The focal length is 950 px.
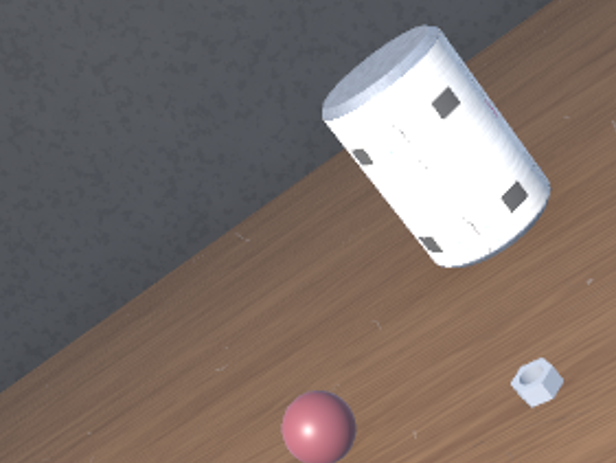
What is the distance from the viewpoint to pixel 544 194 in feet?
1.61

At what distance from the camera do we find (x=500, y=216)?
478 mm

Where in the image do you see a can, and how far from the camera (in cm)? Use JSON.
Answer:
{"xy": [437, 150], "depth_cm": 46.6}

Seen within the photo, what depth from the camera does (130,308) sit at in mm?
910

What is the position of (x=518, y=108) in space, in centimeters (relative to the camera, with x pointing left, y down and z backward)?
(-14.1, -8.2, -64.3)

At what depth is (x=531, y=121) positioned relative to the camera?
608 mm

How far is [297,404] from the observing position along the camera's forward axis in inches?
16.54

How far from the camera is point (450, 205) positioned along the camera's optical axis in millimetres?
477

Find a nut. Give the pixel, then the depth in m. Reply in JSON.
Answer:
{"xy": [538, 382], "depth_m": 0.361}

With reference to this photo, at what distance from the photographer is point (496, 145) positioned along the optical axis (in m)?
0.48

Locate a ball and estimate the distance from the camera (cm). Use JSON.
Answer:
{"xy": [318, 428], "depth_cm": 41.0}

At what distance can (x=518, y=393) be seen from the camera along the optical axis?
37.3 centimetres
